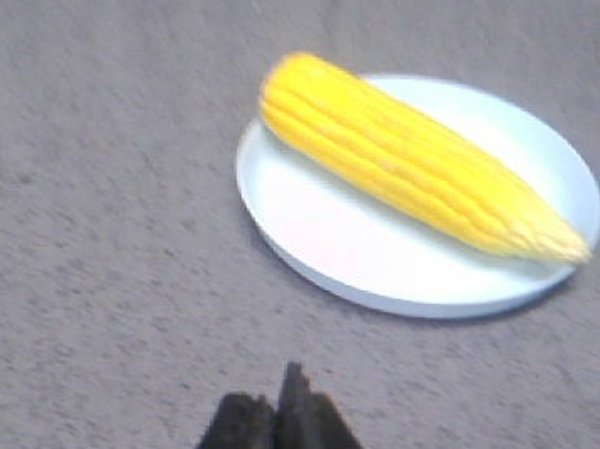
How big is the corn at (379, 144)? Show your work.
Actual size ≈ 18.1 cm
Opposite edges: (266, 81), (586, 260)
Size in pixels = √((586 - 266)² + (260 - 81)²) = 367 px
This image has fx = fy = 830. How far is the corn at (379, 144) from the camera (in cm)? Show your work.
Depth = focal length · actual size / size in pixels = 830 · 18.1 / 367 = 40.9 cm
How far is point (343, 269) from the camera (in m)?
0.393
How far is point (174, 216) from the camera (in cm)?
42.1
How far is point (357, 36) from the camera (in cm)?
56.6
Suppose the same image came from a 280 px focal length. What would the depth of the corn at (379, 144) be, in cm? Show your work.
Depth = focal length · actual size / size in pixels = 280 · 18.1 / 367 = 13.8 cm
